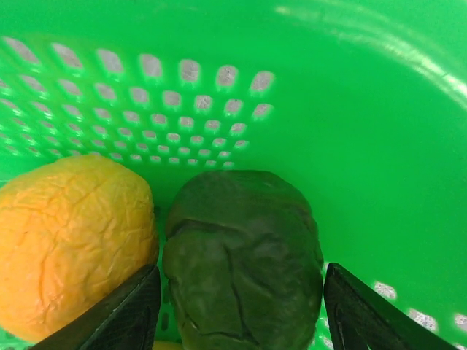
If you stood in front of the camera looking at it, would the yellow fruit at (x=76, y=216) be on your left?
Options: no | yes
no
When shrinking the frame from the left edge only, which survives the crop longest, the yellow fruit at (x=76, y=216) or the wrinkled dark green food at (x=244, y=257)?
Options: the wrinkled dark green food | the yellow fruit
the wrinkled dark green food
